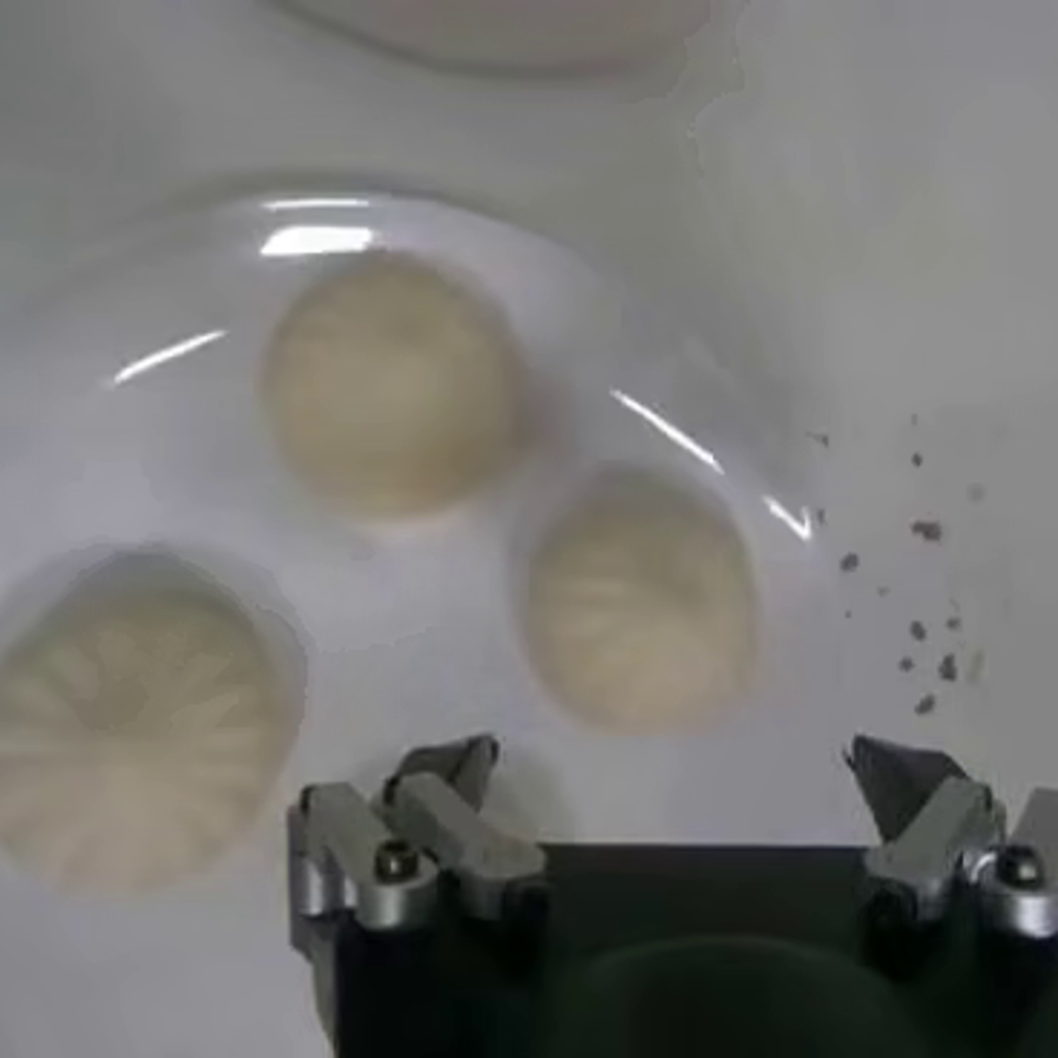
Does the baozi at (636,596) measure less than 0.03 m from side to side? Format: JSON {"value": false}
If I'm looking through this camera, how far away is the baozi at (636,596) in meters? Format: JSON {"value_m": 0.336}
